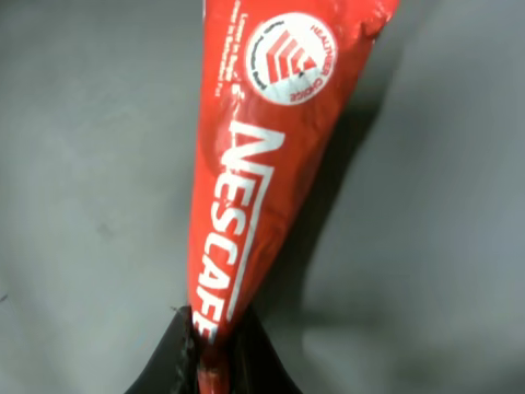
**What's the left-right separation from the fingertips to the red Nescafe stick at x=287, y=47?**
right 1.2 centimetres

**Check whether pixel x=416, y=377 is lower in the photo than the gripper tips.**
yes

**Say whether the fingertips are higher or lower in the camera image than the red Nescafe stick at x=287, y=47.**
lower

